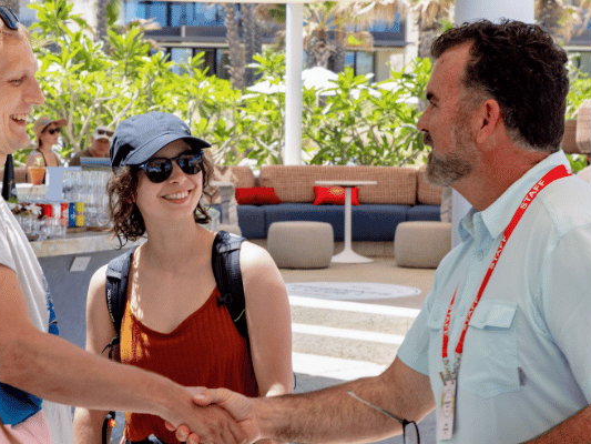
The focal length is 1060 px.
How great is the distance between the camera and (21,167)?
36.6ft

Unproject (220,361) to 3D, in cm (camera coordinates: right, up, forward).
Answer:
(-16, -29, 221)

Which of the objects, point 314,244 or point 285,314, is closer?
point 285,314

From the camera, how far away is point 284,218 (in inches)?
494

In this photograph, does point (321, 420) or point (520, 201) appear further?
point (321, 420)

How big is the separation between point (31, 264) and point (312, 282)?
791 centimetres

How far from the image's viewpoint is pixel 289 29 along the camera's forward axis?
45.6 ft

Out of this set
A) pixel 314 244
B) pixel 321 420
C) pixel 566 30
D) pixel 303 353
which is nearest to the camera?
pixel 321 420

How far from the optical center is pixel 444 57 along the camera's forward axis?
1729 millimetres

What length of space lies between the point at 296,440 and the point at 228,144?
41.4 feet

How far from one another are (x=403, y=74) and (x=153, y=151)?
42.0 ft

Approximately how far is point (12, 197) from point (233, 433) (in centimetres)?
206

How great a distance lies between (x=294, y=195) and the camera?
43.4 ft

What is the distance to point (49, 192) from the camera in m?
5.07

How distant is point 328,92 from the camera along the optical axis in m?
16.3

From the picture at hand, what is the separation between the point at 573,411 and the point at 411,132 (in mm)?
13114

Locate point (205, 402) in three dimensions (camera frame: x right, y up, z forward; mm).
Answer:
(-172, -344, 2013)

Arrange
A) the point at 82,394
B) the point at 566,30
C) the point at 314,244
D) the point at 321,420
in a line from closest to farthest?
the point at 82,394, the point at 321,420, the point at 314,244, the point at 566,30

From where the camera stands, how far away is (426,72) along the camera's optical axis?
48.3 ft

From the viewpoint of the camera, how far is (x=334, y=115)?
598 inches

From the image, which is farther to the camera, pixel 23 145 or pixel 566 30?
pixel 566 30

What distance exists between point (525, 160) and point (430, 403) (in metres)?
0.55

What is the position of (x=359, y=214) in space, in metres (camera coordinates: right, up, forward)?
(0.75, 0.08, 12.37)
